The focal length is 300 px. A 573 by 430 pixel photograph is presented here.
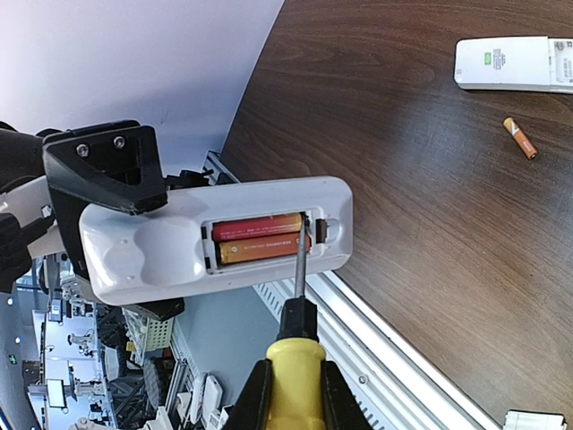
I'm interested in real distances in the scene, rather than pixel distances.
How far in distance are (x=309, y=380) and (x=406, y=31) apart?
404mm

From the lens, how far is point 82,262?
0.152 meters

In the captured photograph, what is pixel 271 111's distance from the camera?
1.777 feet

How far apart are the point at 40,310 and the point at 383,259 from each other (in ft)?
14.796

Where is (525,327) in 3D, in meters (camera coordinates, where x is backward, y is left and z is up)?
(-0.197, -0.206, -0.100)

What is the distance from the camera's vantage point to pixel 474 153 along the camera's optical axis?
0.258 metres

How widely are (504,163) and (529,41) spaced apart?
126mm

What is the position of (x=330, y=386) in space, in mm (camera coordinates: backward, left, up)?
(-73, -11, -47)

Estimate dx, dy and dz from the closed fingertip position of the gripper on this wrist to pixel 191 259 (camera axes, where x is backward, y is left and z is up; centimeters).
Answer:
(-2.9, 4.3, 3.5)

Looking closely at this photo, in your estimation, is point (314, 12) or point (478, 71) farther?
point (314, 12)

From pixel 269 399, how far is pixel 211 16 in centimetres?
69.7

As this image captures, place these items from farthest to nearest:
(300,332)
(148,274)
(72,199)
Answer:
(72,199), (148,274), (300,332)

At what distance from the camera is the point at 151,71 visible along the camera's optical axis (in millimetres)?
549

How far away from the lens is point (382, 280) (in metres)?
0.325

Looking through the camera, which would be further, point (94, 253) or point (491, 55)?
point (491, 55)

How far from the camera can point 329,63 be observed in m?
0.435

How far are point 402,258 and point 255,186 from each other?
229 millimetres

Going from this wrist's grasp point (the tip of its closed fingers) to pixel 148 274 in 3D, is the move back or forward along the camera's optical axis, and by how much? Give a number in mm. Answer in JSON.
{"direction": "forward", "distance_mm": 23}

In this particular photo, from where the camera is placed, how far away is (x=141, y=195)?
0.106 metres

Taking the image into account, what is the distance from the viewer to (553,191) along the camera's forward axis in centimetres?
19.4

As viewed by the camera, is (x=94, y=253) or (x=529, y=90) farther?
(x=529, y=90)

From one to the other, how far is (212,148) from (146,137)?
1.942 ft

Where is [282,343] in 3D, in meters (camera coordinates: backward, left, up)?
(-0.086, 0.002, -0.039)

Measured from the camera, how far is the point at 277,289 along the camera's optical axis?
18.11 inches

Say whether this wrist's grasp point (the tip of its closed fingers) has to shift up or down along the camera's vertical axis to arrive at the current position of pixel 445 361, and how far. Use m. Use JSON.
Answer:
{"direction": "down", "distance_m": 0.092}

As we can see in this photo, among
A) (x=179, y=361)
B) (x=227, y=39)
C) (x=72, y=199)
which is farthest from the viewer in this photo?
(x=179, y=361)

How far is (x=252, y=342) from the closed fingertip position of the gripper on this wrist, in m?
0.447
